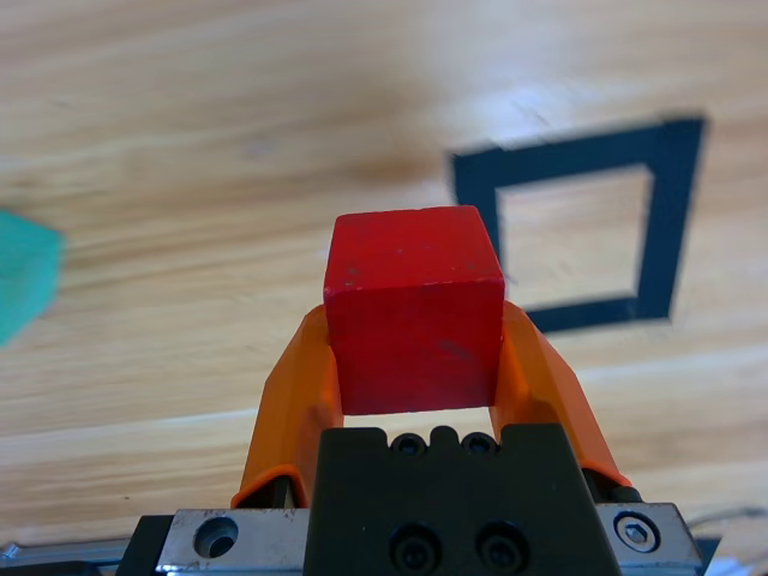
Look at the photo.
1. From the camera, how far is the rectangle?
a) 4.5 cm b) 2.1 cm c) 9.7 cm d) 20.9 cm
d) 20.9 cm
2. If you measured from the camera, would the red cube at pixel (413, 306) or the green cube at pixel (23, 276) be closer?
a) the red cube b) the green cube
a) the red cube
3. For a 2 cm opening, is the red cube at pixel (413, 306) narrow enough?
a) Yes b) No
b) No
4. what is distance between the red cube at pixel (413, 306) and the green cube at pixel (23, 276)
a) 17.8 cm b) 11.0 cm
a) 17.8 cm
